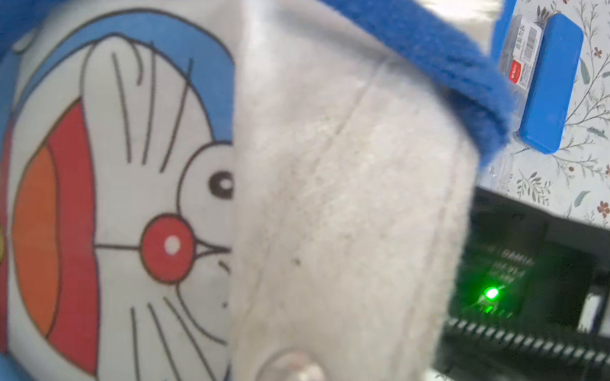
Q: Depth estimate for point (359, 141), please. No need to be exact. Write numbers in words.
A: three inches
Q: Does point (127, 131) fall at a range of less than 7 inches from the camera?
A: yes
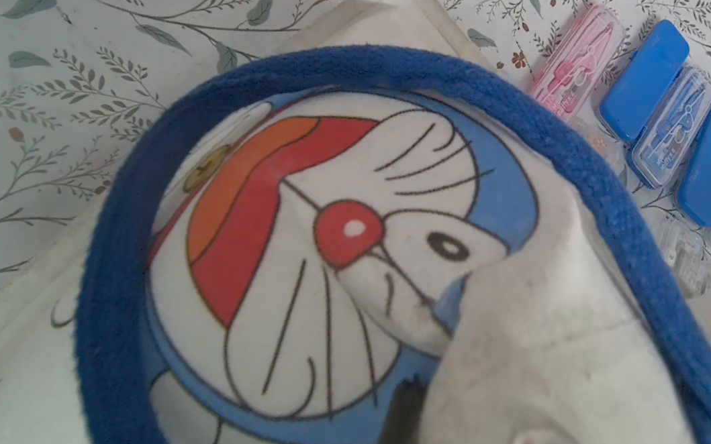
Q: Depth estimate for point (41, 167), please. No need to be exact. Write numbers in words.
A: thirteen inches
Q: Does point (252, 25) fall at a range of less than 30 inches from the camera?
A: yes
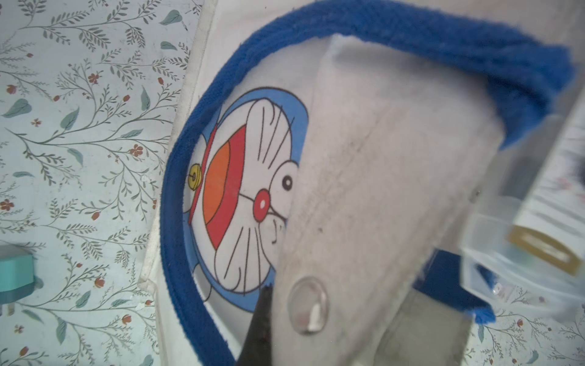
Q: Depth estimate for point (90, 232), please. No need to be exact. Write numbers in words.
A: ten inches
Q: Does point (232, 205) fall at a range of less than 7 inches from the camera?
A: yes
